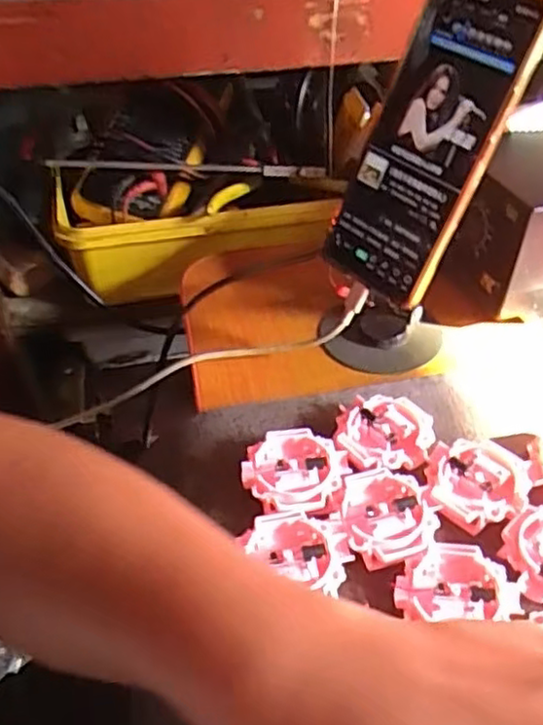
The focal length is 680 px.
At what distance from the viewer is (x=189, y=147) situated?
626 millimetres

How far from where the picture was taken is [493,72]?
0.357 m

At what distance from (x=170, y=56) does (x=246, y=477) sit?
0.876 feet

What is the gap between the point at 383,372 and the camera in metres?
0.436

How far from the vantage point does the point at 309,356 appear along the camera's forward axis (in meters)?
0.443

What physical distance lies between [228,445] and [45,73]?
26.0 centimetres

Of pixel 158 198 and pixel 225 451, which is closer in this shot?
pixel 225 451

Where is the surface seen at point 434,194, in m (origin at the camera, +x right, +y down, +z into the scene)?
(0.091, -0.092, 0.381)

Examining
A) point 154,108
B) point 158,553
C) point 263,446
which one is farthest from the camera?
point 154,108

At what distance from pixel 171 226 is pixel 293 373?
0.603ft

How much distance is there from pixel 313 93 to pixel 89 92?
21.2 centimetres

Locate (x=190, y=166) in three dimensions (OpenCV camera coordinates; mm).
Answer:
(-68, -166, 611)

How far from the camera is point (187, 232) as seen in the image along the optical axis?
0.560m

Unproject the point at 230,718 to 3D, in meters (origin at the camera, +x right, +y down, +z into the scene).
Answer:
(-0.012, 0.099, 0.182)

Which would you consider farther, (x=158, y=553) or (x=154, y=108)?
(x=154, y=108)

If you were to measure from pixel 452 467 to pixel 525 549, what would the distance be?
0.059 metres

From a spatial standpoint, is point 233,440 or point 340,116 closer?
point 233,440

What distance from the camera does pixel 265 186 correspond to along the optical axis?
1.984 ft

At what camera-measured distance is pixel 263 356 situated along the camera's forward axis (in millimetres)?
445

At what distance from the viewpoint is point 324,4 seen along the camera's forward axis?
0.460 m

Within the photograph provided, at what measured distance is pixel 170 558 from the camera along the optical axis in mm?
221

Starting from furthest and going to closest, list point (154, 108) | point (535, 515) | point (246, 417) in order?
point (154, 108)
point (246, 417)
point (535, 515)

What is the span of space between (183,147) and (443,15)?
0.302m
